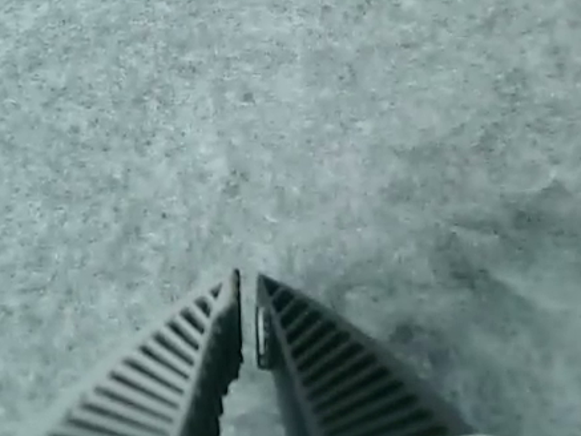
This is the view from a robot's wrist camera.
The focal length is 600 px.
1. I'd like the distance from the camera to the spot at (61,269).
18.1 cm
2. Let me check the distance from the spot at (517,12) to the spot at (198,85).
12.1 cm
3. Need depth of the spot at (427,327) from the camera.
17.1 cm
